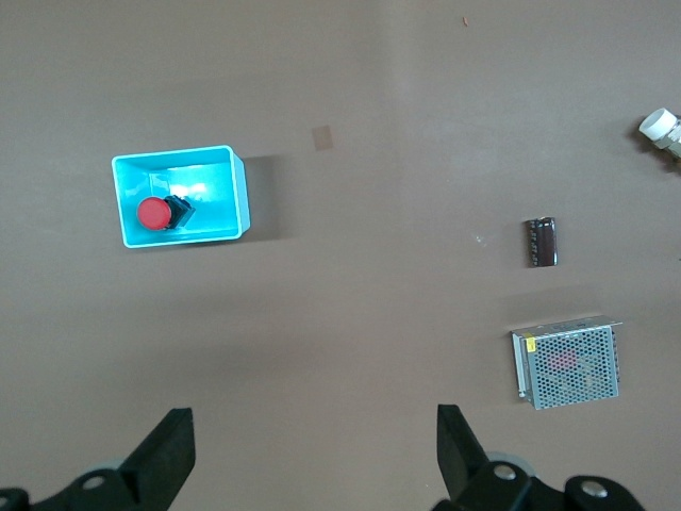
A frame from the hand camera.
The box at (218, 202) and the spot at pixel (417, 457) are 45.2cm apart.
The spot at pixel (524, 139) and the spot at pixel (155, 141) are 48.2cm apart.
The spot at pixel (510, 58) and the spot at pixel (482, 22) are 5.6cm apart.
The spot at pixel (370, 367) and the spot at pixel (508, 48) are 45.4cm apart.
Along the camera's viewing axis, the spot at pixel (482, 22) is 51.4cm out.
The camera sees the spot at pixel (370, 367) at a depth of 57.3cm.
